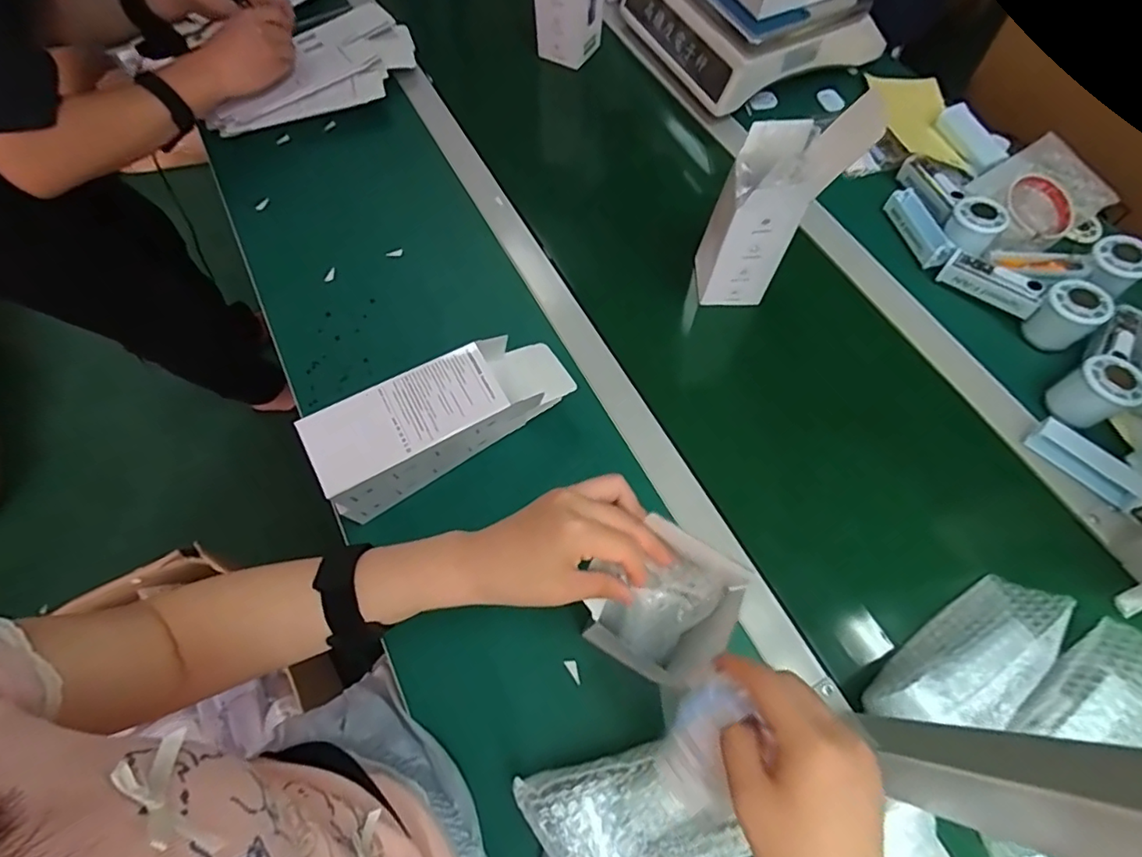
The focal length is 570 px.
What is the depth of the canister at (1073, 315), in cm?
61.5
